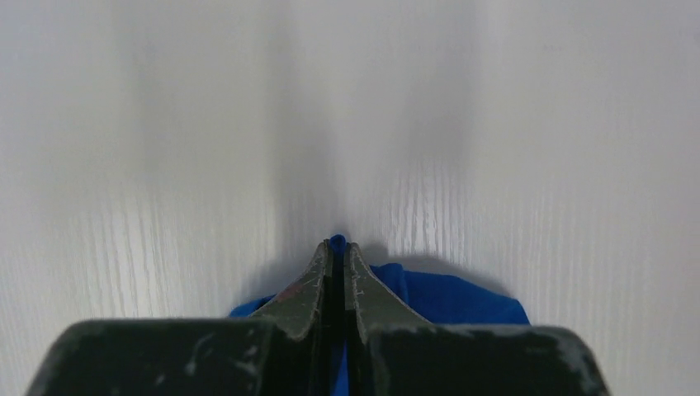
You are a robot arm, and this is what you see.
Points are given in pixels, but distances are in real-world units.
* **the spot at (404,262)–the spot at (500,179) distance:** 54 millimetres
* **line length the spot at (121,62) to the spot at (508,275):** 183 millimetres
* **the spot at (377,123)–the spot at (78,261) distance:** 137 millimetres
* **camera depth of the spot at (500,179):** 152 millimetres
* **depth to the spot at (377,123):** 146 millimetres
